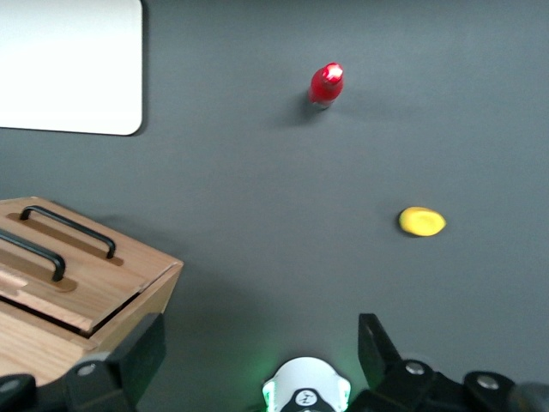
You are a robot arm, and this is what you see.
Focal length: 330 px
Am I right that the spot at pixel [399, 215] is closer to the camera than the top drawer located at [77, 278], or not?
no
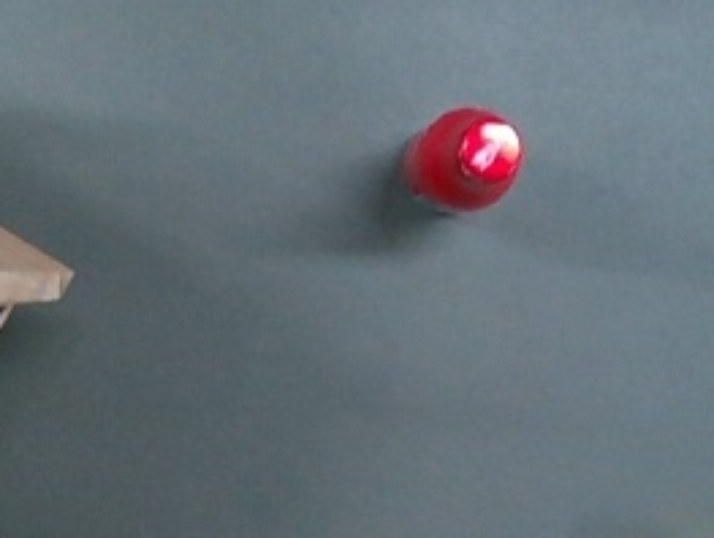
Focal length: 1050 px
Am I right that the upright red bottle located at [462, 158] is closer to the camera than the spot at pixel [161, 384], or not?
yes
